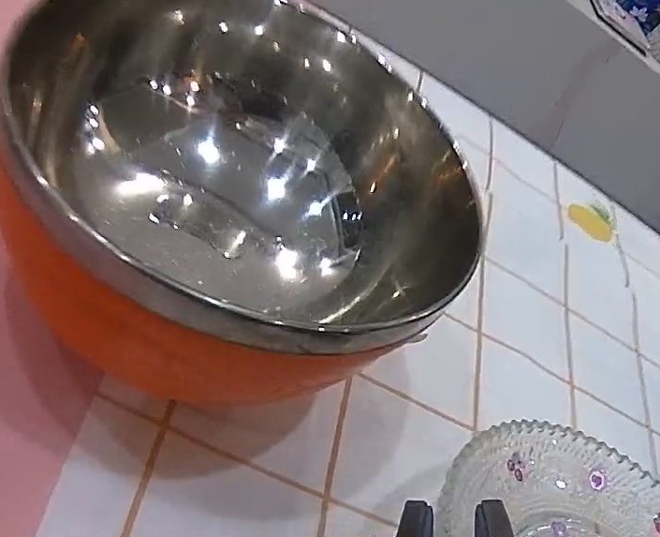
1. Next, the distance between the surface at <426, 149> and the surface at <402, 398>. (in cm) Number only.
8.3
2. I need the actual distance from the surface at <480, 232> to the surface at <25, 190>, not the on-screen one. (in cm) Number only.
11.0
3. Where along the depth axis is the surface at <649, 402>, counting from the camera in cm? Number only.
30.6
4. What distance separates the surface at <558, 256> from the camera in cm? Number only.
34.5
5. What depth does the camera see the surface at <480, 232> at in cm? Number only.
17.7
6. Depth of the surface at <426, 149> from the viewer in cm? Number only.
20.2
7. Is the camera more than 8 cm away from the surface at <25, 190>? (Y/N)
Y
